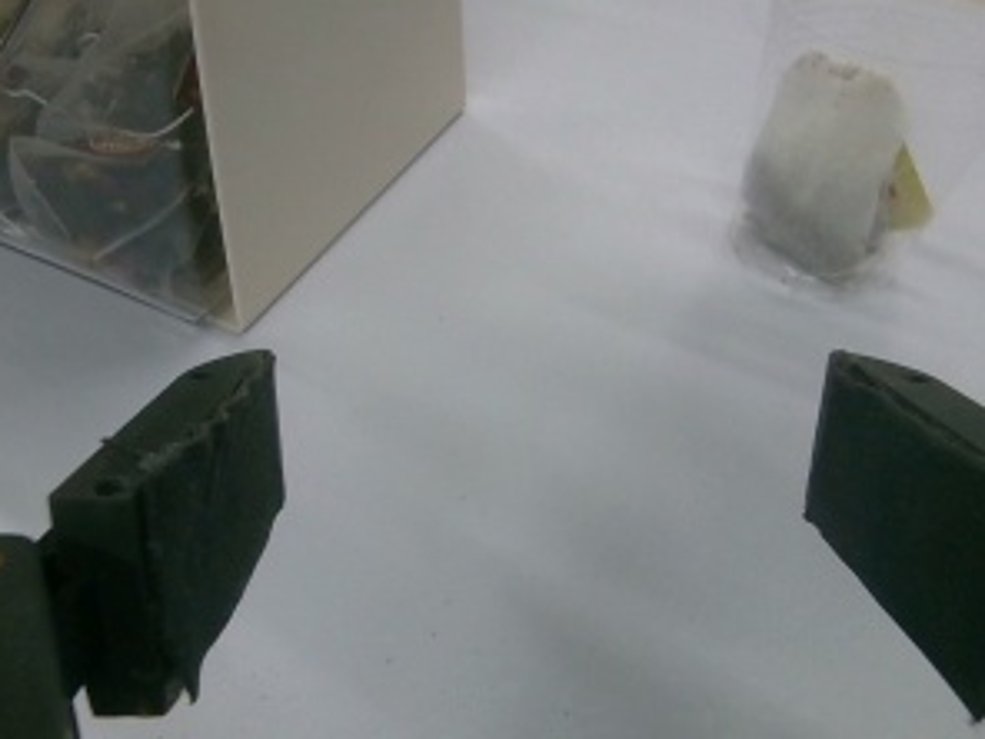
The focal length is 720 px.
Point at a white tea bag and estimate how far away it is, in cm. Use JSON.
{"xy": [823, 164], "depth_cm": 17.7}
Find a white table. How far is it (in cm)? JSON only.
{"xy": [524, 374], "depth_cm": 19.1}
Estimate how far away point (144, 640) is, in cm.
6.6
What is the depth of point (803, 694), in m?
0.14
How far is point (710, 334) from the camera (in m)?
0.20
